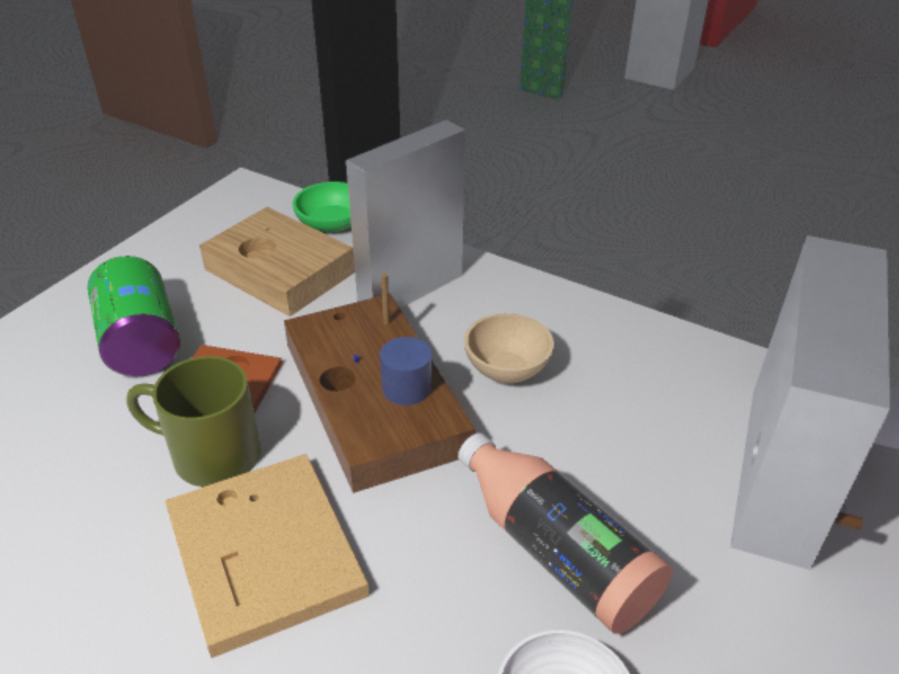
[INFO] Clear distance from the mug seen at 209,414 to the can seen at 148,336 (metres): 0.078m
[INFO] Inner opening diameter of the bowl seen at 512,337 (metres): 0.077m
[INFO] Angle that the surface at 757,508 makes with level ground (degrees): 90°
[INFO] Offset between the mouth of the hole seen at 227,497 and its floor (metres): 0.010m
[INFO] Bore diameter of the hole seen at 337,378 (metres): 0.033m
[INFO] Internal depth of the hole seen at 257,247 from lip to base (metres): 0.017m
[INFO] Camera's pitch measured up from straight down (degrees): 50°
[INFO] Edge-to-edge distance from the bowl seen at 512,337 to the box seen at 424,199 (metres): 0.101m
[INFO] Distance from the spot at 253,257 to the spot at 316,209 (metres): 0.130m
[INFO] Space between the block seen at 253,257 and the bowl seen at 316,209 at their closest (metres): 0.013m
